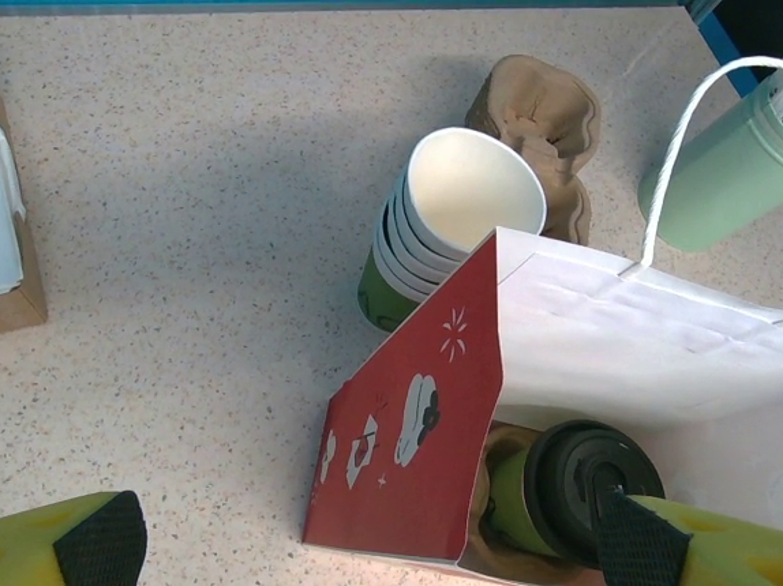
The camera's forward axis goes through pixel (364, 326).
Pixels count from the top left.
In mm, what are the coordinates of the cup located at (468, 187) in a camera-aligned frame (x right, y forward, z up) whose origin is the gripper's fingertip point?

65, 244, 122

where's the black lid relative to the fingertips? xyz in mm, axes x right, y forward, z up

128, 218, -45

